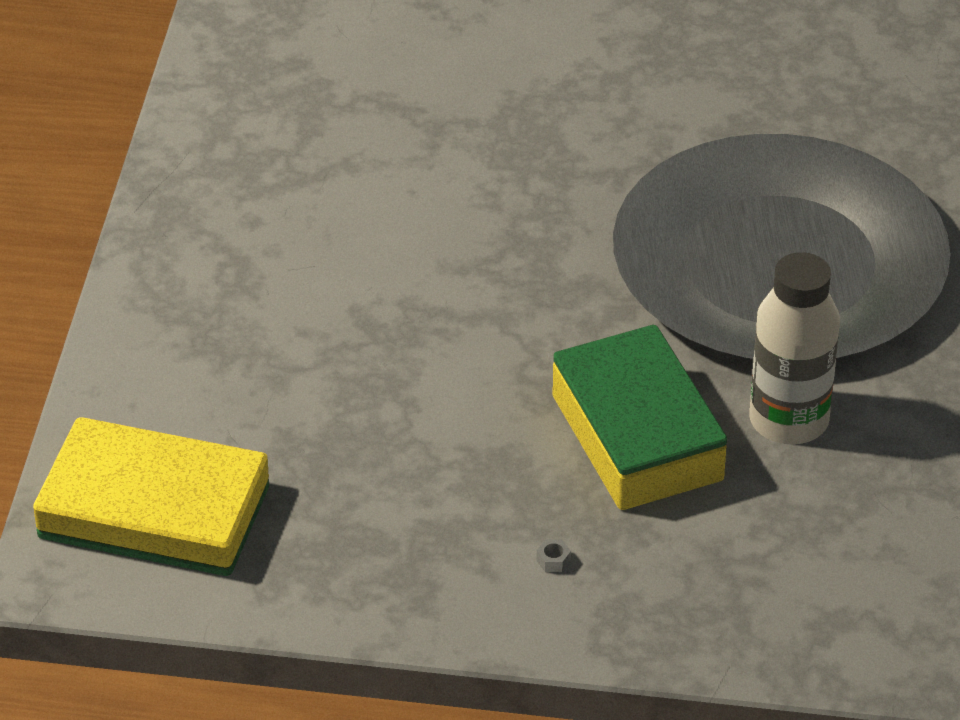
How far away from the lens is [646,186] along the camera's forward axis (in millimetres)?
1957

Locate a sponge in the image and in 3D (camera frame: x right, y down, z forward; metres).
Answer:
(639, 417), at (0.087, 0.031, 1.794)

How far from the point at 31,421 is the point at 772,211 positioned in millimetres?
1021

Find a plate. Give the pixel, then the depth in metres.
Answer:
(767, 210), 1.959 metres

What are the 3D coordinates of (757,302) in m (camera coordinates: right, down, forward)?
(0.161, -0.033, 1.903)

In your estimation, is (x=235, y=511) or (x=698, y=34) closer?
(x=235, y=511)

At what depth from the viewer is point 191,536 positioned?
1744 mm

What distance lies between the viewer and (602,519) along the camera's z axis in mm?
1787

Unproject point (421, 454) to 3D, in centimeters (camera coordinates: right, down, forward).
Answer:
(-3.2, 5.2, 182.2)

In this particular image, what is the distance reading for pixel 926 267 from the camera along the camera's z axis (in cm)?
190.9

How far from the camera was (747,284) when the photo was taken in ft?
6.278

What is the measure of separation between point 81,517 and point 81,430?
64 millimetres

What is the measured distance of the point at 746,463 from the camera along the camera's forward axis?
1.817 m

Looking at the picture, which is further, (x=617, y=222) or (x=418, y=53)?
(x=418, y=53)

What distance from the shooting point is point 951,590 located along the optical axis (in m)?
1.750

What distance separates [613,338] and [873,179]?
0.742ft

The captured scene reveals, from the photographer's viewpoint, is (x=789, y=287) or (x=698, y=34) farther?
(x=698, y=34)

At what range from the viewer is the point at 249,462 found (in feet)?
5.847

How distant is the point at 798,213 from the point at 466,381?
241 millimetres
